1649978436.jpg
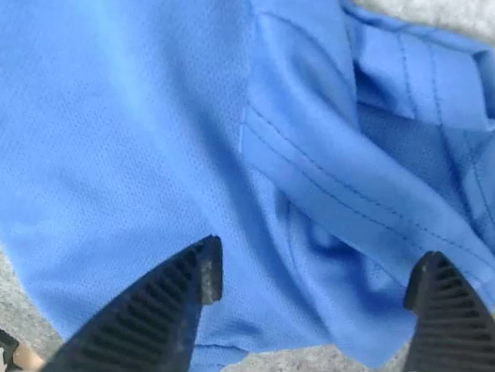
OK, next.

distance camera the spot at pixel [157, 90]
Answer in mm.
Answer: 139
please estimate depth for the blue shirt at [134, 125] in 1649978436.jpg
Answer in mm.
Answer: 148
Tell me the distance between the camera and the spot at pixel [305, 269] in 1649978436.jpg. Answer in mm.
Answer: 146
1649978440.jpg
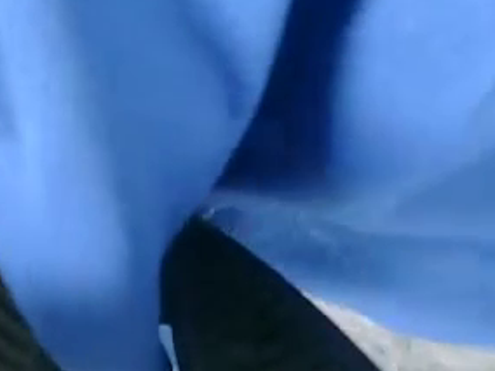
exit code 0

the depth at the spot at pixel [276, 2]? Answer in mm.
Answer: 98
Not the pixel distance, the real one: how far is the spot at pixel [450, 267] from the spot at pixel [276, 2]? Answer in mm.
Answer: 58
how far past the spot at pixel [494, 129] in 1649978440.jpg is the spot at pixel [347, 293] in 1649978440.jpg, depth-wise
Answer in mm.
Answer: 36
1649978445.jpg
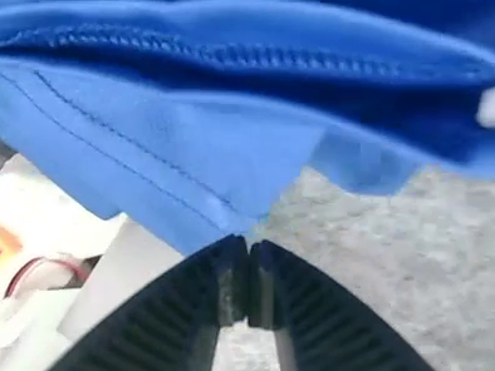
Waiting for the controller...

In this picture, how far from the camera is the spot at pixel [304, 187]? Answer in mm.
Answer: 192
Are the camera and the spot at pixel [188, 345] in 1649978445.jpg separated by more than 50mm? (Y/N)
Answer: Y.
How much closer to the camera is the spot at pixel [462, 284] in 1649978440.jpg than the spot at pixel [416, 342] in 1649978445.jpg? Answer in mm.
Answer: 97
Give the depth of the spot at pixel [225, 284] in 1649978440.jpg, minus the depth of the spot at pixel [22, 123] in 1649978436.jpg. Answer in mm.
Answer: -40
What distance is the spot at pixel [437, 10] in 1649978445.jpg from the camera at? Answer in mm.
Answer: 131
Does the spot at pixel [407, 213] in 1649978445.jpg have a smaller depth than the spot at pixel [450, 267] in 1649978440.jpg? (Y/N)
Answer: N.
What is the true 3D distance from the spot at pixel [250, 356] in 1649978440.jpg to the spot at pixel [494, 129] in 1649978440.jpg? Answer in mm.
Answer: 44
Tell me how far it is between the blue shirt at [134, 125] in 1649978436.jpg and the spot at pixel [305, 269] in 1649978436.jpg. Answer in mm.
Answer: 77
